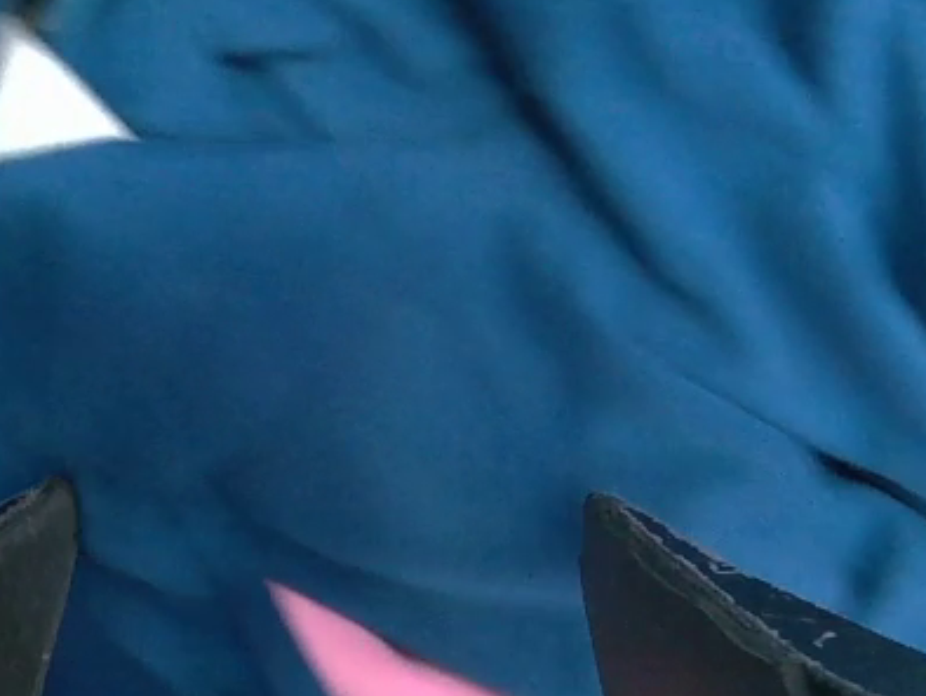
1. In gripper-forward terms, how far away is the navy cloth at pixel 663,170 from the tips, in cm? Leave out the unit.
5.1
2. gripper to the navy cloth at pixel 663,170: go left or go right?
right
